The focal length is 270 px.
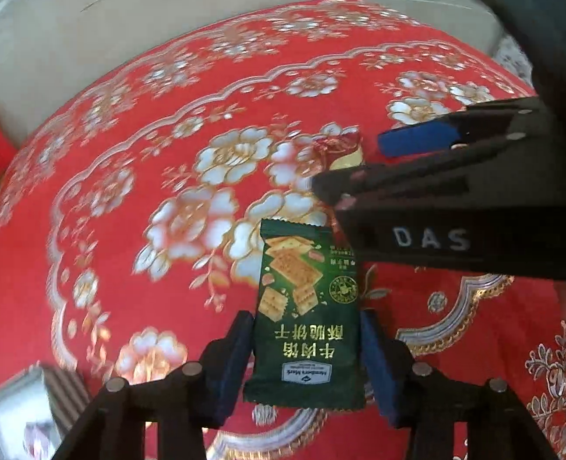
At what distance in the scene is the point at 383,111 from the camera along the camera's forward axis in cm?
19.8

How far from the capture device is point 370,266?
0.135 meters

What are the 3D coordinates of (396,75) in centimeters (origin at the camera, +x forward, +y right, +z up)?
(22.9, 11.4, 16.4)

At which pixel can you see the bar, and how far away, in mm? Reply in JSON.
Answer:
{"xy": [338, 149], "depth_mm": 164}

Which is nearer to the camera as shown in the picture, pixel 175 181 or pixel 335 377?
pixel 335 377

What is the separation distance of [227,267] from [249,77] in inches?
8.06

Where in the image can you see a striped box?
[23, 419]

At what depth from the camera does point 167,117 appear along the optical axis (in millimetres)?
230

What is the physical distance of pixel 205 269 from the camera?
14.5cm

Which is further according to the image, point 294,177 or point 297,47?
point 297,47

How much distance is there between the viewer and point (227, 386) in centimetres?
7.5

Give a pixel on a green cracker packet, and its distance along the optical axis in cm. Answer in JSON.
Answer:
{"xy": [305, 314], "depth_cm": 11.4}

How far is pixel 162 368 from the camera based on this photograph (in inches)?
4.70

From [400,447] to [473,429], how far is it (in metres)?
0.062

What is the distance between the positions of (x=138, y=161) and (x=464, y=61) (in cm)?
40.6

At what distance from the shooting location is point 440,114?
192mm

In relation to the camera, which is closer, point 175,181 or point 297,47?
point 175,181

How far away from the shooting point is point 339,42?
0.921 ft

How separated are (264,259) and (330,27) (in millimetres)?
375

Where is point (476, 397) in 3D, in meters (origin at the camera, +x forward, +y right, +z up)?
(0.052, 0.056, -0.048)
